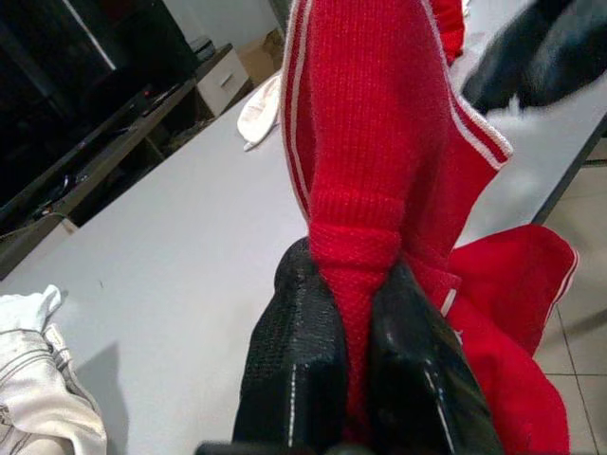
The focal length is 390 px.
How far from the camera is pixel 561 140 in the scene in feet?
1.097

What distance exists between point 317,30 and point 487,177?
0.271 feet

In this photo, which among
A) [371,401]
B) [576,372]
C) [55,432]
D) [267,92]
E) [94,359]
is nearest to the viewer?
[371,401]

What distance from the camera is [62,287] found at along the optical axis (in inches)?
23.38

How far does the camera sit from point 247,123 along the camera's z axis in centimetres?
71.7

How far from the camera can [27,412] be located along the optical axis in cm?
27.6

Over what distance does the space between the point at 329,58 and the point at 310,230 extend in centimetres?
3.1

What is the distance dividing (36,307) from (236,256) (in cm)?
33.3

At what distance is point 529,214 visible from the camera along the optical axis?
0.294 m

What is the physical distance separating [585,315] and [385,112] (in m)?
1.113

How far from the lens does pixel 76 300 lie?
0.536m

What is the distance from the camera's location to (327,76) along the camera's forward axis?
0.069 m

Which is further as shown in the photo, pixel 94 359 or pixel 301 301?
pixel 94 359

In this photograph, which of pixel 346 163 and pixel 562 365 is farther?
pixel 562 365

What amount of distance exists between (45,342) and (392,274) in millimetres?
350

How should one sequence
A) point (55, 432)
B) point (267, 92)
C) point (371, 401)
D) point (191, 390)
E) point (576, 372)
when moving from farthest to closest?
point (576, 372) > point (267, 92) > point (191, 390) > point (55, 432) > point (371, 401)

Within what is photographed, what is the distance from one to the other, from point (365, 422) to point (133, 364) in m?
0.370

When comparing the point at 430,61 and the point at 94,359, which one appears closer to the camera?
the point at 430,61

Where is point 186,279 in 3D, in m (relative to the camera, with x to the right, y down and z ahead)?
(-0.137, 0.056, 0.438)

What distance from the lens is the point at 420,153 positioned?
7.4 centimetres

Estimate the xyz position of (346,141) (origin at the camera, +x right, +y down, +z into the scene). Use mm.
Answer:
(7, -15, 68)

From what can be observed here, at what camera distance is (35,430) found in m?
0.273

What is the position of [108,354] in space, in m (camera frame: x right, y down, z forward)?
(-0.207, 0.131, 0.402)
